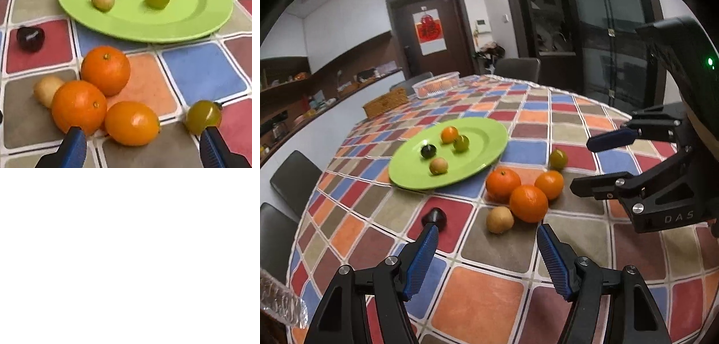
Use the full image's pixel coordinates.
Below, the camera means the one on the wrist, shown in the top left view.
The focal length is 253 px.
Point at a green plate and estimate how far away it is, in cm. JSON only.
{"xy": [197, 23], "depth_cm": 26.2}
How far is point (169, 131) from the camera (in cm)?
18.9
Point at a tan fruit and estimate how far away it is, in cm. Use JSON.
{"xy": [47, 89], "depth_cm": 17.7}
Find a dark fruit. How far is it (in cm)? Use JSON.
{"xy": [30, 38], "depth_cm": 22.0}
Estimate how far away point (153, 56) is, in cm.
24.2
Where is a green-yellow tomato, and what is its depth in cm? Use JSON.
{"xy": [203, 117], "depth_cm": 17.5}
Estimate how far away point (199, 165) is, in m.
0.171
